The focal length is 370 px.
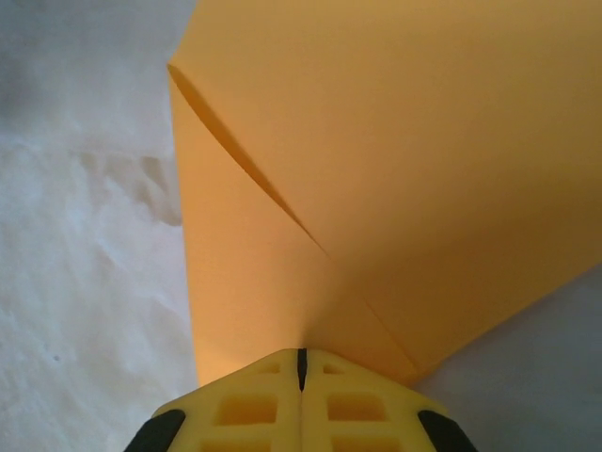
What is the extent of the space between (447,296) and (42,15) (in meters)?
0.17

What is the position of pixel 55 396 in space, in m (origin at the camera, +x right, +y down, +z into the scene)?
(-0.124, 0.084, 0.184)

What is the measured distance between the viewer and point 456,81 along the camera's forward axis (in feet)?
0.23

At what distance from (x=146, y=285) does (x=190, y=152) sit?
53 millimetres

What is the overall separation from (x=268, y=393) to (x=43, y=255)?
14.8cm

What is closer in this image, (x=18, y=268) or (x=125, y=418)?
(x=125, y=418)

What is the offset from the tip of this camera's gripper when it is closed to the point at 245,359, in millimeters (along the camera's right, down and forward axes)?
(-17, 2, 14)

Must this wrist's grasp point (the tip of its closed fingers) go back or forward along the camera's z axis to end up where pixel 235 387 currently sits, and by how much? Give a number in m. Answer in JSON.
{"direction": "back", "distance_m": 0.021}

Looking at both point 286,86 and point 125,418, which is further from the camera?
point 125,418

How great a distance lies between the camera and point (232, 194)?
10.0 centimetres

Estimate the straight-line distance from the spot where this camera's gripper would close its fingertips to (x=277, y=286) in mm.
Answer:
22

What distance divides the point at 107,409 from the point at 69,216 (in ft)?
0.28

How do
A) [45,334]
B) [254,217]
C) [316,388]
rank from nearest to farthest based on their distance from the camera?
[316,388] → [254,217] → [45,334]

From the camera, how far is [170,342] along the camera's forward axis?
0.13 metres

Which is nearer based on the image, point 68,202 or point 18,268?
point 68,202

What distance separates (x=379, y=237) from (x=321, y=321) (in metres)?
0.03

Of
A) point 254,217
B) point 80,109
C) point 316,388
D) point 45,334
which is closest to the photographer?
point 316,388

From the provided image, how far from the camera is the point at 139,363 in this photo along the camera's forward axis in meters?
0.14

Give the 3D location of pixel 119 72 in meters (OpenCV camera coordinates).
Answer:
(-0.059, -0.051, 0.119)

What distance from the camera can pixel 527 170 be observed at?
66mm

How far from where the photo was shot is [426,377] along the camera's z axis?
0.08m

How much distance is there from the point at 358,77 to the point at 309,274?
46 mm

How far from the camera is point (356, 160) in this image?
0.267 ft

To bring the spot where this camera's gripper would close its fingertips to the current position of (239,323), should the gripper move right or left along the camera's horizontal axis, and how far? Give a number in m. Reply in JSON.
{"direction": "left", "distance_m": 0.018}

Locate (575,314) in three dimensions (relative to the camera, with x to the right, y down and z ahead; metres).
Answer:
(0.049, 0.015, 0.066)

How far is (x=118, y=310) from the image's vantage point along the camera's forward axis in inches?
5.59

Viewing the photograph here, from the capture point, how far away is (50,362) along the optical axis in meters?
0.18
